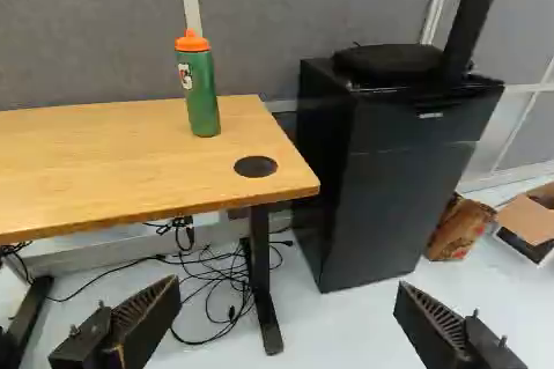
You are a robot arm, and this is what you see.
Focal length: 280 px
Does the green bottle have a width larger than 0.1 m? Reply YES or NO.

NO

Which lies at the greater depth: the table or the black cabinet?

the black cabinet

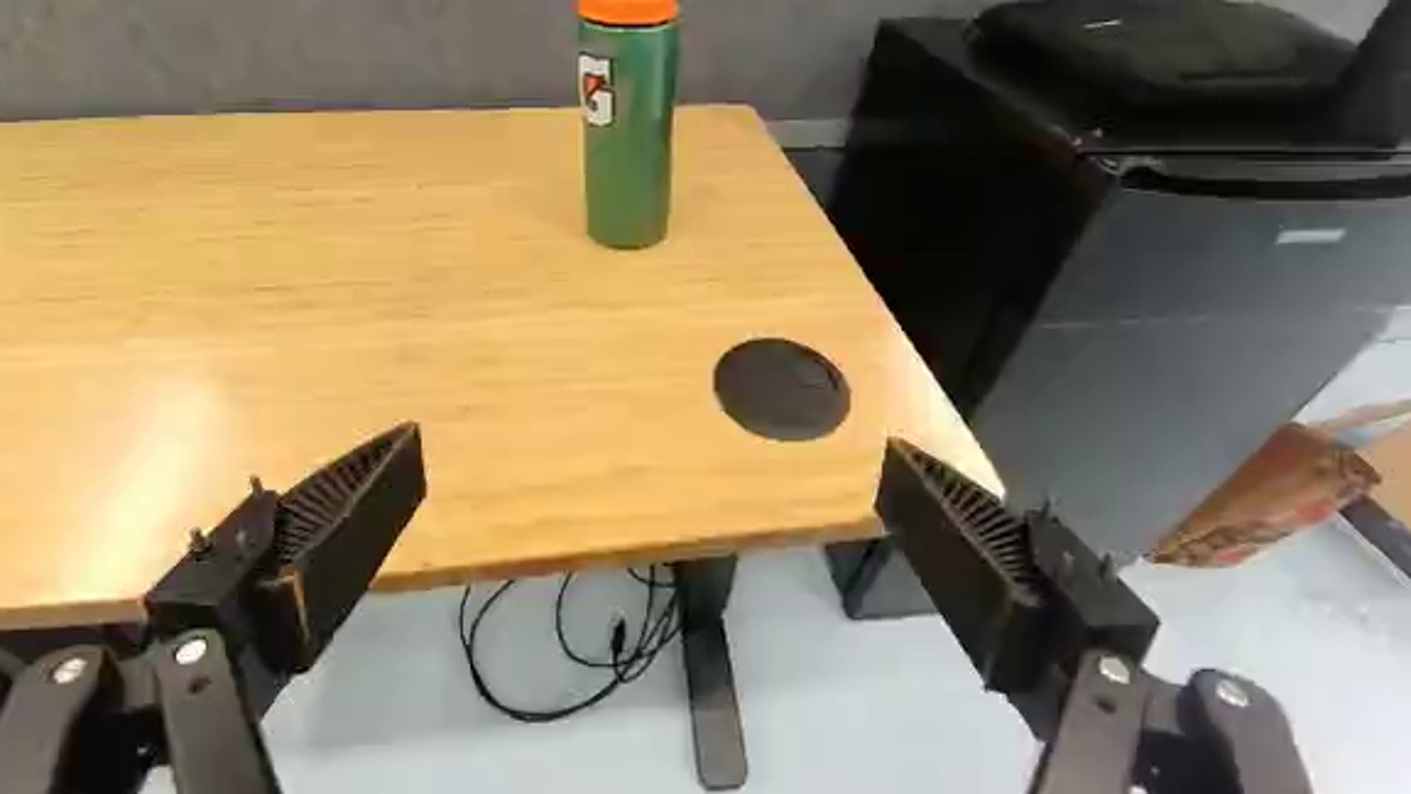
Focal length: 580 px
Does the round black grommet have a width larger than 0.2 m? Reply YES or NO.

NO

